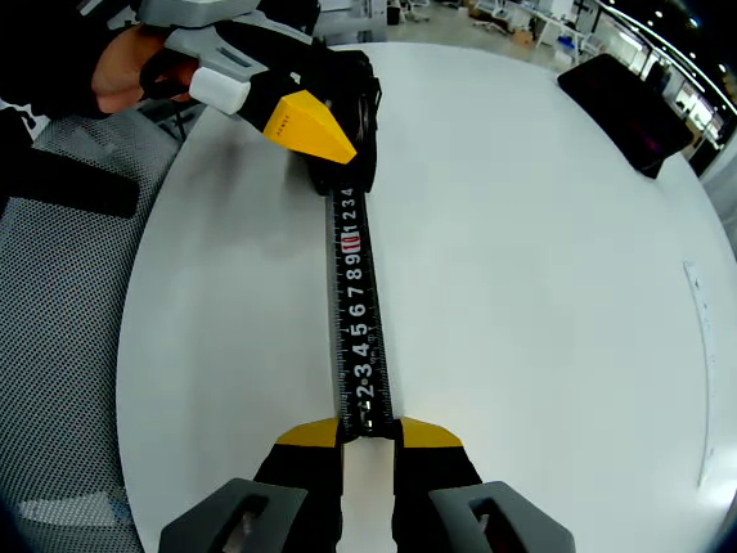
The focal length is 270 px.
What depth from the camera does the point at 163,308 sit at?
15.5cm

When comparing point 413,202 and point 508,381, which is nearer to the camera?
point 508,381

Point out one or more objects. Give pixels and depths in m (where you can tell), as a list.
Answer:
- mesh chair [58, 382]
- blade [356, 329]: 0.123 m

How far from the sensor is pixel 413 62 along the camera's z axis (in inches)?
11.43

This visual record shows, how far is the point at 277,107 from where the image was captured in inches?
4.65

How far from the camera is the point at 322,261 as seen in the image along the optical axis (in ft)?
0.538

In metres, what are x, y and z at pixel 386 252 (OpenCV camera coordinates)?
(0.011, -0.014, 0.165)

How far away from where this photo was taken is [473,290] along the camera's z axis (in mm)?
153

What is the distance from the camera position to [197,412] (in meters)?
0.126

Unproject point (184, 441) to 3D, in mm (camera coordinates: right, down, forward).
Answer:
(-115, 102, 117)

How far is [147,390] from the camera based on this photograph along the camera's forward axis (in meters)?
0.129

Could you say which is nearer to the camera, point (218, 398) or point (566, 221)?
point (218, 398)

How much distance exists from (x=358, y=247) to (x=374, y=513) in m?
0.145

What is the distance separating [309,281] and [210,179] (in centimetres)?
14.9

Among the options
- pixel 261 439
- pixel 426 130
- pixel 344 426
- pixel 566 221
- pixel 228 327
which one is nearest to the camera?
pixel 344 426

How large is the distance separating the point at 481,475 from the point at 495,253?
0.442 feet

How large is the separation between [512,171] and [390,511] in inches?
10.00

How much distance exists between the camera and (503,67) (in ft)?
0.963
